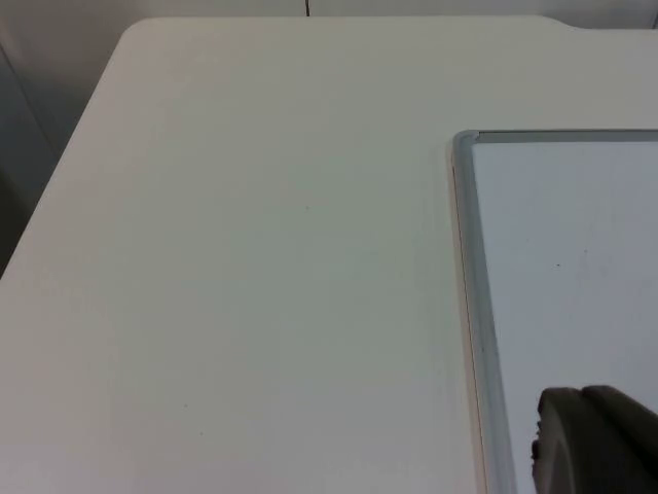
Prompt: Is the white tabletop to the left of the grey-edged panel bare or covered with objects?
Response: The tabletop there is bare.

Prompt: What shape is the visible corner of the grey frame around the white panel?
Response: The visible corner of the grey frame is rounded.

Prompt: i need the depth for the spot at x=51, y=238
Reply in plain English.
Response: The distance between the lens and the spot at x=51, y=238 is 52.7 centimetres.

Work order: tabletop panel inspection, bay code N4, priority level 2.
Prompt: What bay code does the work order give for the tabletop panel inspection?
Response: The work order gives the bay code as N4.

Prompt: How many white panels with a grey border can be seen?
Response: One panel.

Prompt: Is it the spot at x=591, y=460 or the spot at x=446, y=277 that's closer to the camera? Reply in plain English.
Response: Checking the spot at x=591, y=460 against the spot at x=446, y=277, the one with less depth is the spot at x=591, y=460.

